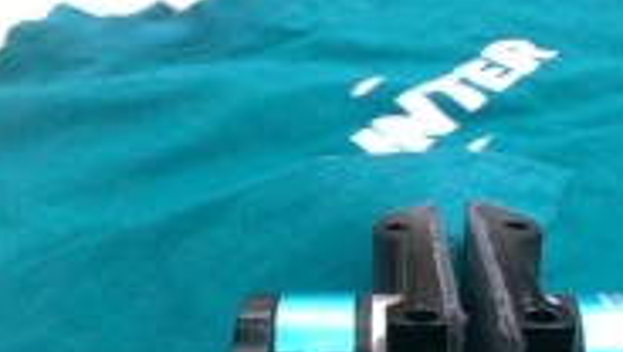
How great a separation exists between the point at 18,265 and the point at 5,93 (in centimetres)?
9.6

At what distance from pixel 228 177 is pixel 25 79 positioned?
0.110 metres

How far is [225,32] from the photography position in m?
0.333

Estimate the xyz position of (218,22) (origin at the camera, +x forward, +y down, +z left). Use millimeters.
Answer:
(336, -66, 39)

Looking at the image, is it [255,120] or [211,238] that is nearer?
[211,238]

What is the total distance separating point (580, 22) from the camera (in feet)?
1.058

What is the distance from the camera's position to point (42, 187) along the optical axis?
0.880 feet

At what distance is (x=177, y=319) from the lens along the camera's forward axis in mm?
220

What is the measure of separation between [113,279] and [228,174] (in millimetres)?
58

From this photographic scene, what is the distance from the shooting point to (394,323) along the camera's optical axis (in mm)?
83

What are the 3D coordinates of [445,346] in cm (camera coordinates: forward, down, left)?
(8.3, 2.0, -1.6)

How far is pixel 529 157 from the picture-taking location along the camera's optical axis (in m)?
0.261

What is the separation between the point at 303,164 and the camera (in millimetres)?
266

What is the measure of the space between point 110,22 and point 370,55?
0.116 metres

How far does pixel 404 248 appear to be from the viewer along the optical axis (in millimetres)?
104

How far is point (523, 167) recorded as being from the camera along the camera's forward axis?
10.03 inches

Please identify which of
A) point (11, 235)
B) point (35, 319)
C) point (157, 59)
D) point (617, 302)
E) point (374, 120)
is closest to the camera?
point (617, 302)

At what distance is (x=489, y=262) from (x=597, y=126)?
0.639ft

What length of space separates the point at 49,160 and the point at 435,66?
15.4 centimetres

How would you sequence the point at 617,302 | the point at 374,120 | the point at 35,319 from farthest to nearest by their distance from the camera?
the point at 374,120 → the point at 35,319 → the point at 617,302

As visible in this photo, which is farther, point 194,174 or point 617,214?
point 194,174

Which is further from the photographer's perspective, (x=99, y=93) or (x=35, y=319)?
(x=99, y=93)

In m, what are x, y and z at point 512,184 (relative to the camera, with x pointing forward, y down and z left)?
(0.246, 0.003, -0.069)
